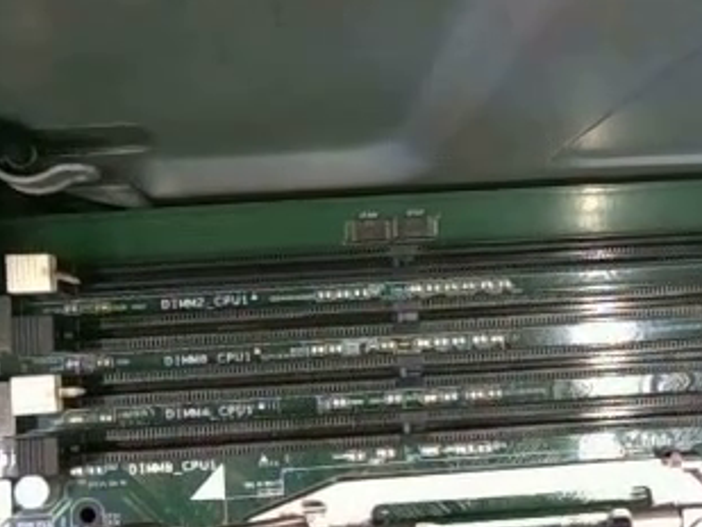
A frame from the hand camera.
The depth of the spot at pixel (360, 57) is 114 mm.
The depth of the spot at pixel (598, 312) is 171 mm.
The depth of the spot at pixel (535, 105) is 131 mm.
The depth of the spot at pixel (369, 239) is 170 mm.
The depth of the spot at pixel (221, 232) is 168 mm.
The depth of the spot at pixel (253, 14) is 99 mm.
In this image, the depth of the spot at pixel (594, 400) is roughly 169 mm.
